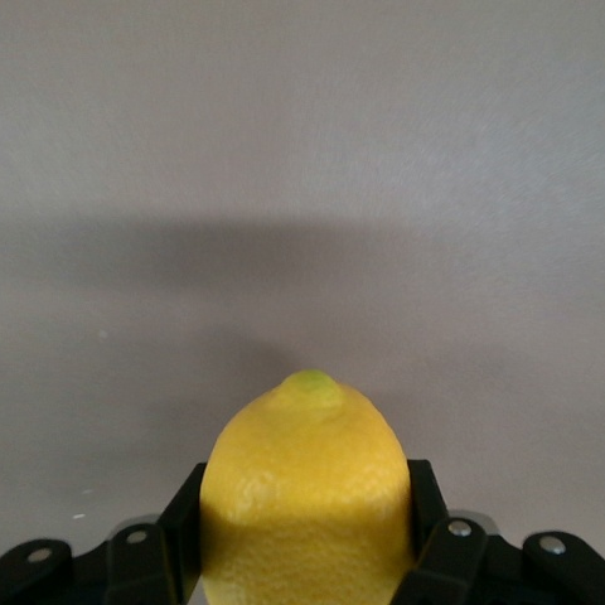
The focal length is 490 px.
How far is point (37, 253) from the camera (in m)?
0.22
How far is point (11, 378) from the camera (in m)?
0.23
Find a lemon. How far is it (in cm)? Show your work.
Position in the image: (306, 501)
Edges: (202, 487), (409, 487)
Span in pixels = 409 - 202 = 207 px
Real span ≈ 5.8 cm
Depth = focal length * real span / span in pixels = 490 * 5.8 / 207 = 13.7 cm
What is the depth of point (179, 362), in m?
0.23
